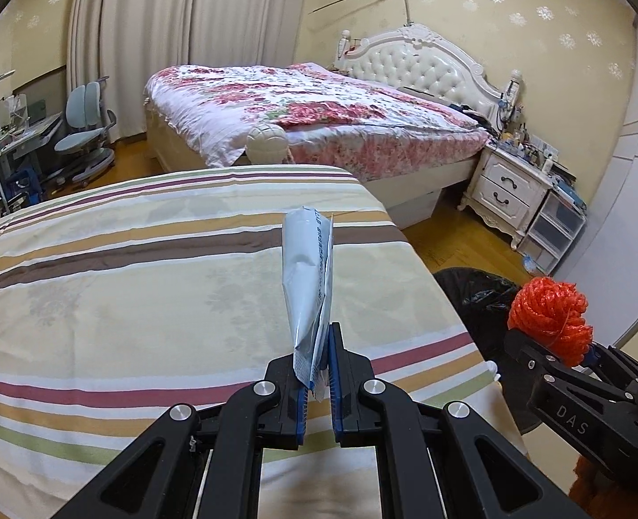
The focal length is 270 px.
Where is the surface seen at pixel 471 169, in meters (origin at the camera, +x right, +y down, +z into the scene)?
(1.033, -0.614, 1.559)

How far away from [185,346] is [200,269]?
75 mm

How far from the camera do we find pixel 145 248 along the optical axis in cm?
22.5

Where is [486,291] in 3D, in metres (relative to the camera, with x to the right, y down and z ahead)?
(0.272, 0.050, 0.378)

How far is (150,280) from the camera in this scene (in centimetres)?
19.8

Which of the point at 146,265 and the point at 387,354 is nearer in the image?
the point at 387,354

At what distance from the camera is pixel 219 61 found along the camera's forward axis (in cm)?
207.9

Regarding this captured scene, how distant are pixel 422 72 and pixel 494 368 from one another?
236.7 centimetres

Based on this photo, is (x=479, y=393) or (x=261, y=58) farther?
(x=261, y=58)

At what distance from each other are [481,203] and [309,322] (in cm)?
192.2

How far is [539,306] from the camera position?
0.125 meters

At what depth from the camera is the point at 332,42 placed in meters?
2.347

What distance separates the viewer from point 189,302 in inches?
7.47

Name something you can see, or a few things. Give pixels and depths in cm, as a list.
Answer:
- flattened silver wrapper (310, 280): 10.6 cm
- striped bed (138, 258): 21.3 cm

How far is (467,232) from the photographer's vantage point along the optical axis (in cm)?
156.3

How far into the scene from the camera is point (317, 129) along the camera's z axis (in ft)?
2.121

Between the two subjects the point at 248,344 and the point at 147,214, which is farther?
the point at 147,214

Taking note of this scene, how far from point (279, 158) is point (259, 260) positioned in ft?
1.233
